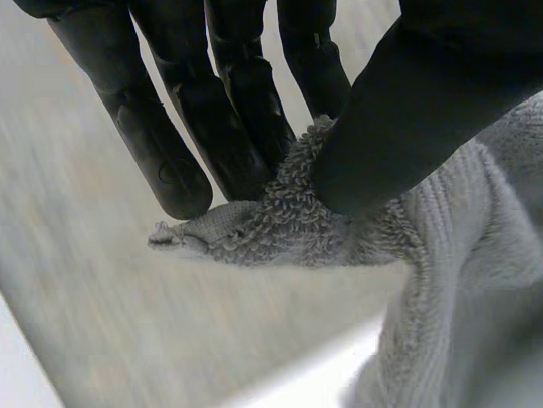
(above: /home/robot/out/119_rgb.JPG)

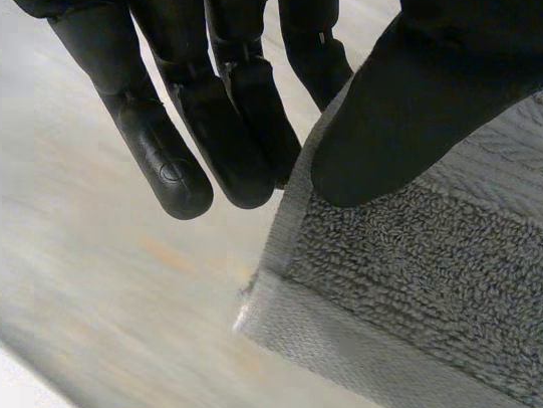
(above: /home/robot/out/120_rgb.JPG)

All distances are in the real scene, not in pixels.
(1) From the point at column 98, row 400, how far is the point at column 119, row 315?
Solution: ~0.095 m
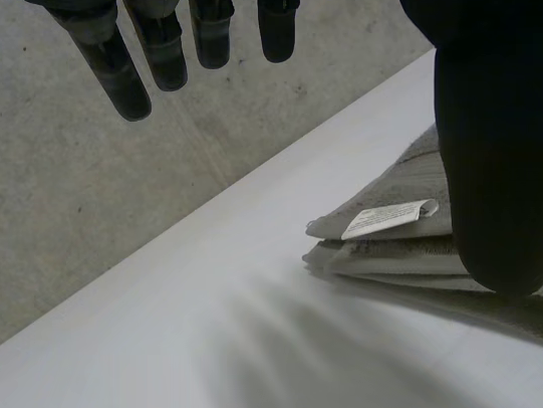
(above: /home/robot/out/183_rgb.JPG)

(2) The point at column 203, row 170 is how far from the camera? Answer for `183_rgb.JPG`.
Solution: Its depth is about 0.670 m.
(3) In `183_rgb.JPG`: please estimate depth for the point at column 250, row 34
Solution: It's roughly 0.679 m from the lens.
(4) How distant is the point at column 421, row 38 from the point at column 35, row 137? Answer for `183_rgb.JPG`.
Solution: The distance is about 0.747 m.
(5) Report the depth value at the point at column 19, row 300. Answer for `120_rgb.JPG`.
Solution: About 0.438 m.
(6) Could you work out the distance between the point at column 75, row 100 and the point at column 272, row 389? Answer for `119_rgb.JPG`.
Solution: About 0.498 m apart.
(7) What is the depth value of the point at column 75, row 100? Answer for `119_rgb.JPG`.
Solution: 0.565 m from the camera.
